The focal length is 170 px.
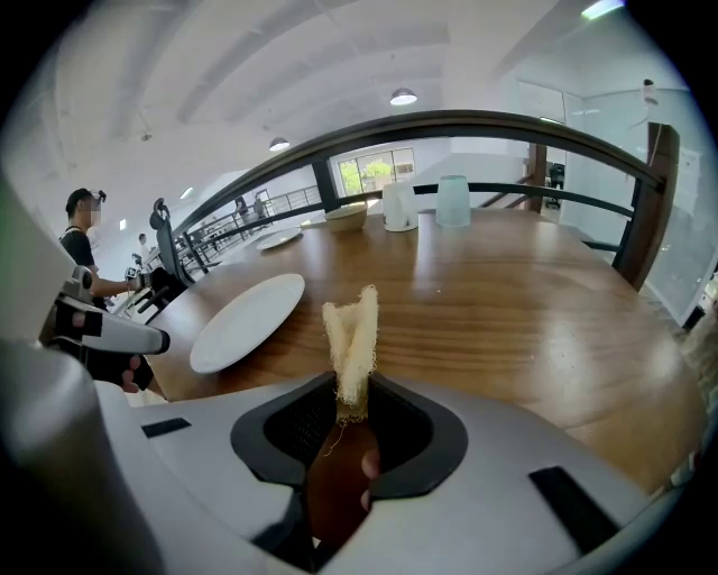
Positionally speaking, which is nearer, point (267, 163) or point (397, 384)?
point (397, 384)

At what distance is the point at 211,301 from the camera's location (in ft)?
0.918

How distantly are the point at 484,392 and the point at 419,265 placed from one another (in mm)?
165

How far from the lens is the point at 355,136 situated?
0.412 metres

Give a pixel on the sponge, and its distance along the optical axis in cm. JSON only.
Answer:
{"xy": [353, 336], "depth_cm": 11.6}

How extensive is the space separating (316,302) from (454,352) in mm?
152

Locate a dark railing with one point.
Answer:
(471, 122)

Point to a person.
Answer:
(82, 230)

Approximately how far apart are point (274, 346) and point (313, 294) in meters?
0.083

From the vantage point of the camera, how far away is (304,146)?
46.2 cm

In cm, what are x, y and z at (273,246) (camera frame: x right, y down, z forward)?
(-23.4, -12.1, 45.0)

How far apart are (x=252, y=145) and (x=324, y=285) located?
4735 mm

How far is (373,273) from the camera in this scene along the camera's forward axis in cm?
22.6

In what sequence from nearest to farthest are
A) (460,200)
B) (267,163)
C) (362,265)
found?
(362,265)
(460,200)
(267,163)

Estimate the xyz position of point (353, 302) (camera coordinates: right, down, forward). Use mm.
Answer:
(-2, 15, 186)

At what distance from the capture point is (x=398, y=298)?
0.578ft

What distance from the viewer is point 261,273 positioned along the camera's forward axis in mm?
321

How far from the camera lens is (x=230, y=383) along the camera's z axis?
4.97 inches

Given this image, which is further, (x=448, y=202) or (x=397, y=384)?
(x=448, y=202)

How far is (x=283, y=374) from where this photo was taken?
128 mm
